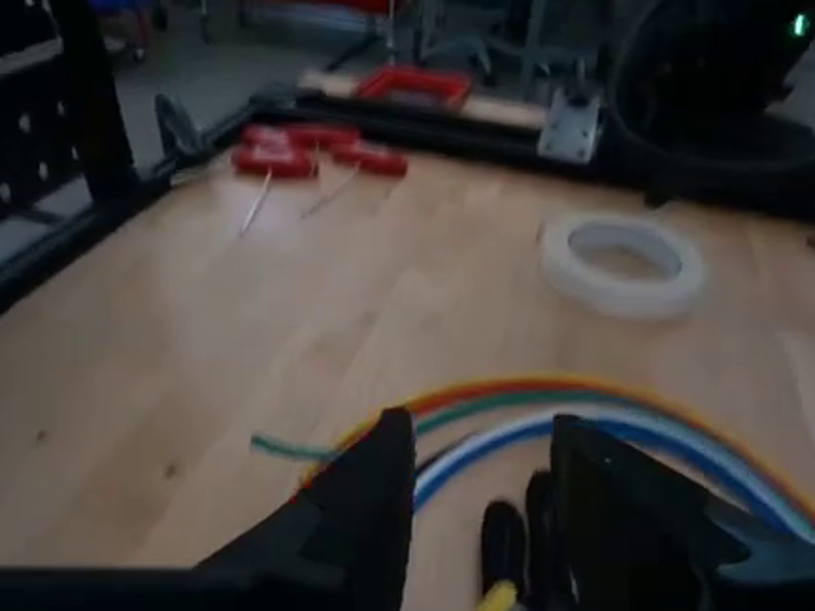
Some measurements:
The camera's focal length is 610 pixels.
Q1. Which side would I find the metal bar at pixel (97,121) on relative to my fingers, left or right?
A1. Left.

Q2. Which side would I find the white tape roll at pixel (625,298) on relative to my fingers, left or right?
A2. Right.

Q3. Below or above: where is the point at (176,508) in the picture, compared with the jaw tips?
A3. Below.

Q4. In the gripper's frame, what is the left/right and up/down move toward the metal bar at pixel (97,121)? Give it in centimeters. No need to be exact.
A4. Left 24 cm, up 5 cm.

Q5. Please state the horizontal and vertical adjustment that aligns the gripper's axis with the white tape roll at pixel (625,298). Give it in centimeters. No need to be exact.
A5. Right 13 cm, down 7 cm.

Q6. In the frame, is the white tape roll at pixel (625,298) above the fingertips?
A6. Yes.

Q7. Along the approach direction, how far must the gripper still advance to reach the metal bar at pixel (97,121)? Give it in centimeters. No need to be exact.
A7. 36 cm.

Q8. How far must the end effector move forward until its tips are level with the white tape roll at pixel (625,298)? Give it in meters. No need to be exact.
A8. 0.31 m.

